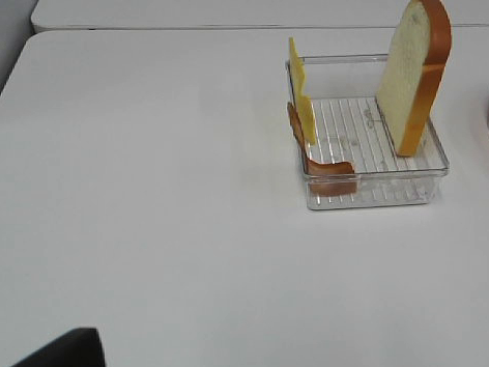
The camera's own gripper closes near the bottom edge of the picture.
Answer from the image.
Should the jaws be shifted right to match up with the slice at [420, 49]? Answer in JSON.
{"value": true}
Looking at the wrist feed, should the fingers be moved up or down to point at the slice at [420, 49]? Answer in JSON.
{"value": "up"}
Is the slice at [420, 49] still farther away than 500 millimeters along the line the tool tip is pointing? Answer in JSON.
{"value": false}
